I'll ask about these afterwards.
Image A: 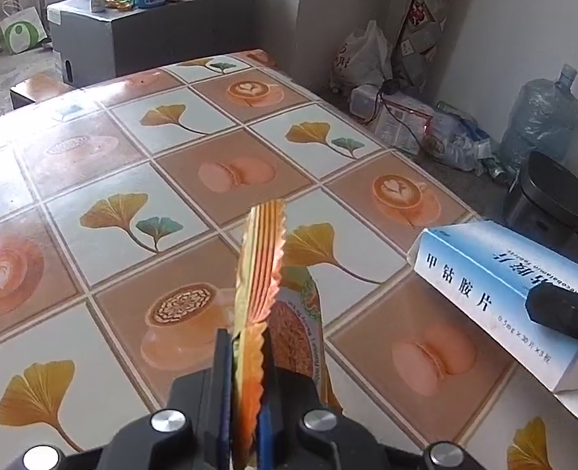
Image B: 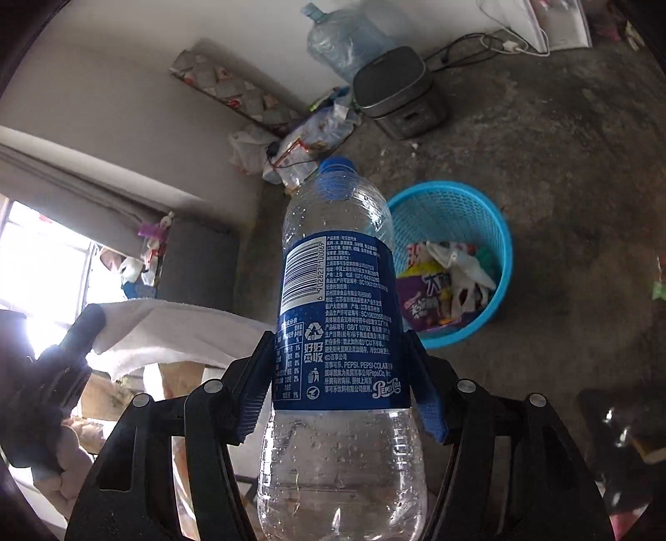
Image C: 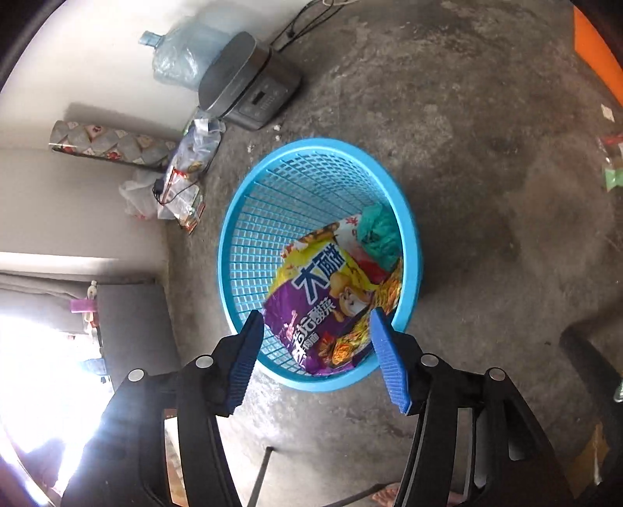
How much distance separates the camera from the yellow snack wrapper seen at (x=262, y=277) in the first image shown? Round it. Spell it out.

Ten centimetres

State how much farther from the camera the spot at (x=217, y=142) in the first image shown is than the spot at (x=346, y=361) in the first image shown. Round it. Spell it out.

Thirteen centimetres

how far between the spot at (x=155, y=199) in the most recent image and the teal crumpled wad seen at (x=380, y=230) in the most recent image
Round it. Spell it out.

One hundred ten centimetres

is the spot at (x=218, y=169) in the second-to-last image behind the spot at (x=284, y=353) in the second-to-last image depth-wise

Yes

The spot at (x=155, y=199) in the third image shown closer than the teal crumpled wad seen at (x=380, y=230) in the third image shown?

No

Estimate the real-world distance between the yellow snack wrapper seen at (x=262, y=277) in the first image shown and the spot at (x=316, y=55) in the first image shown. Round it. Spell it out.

One hundred forty-five centimetres

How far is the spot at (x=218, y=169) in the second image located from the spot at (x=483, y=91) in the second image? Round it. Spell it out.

One hundred nineteen centimetres

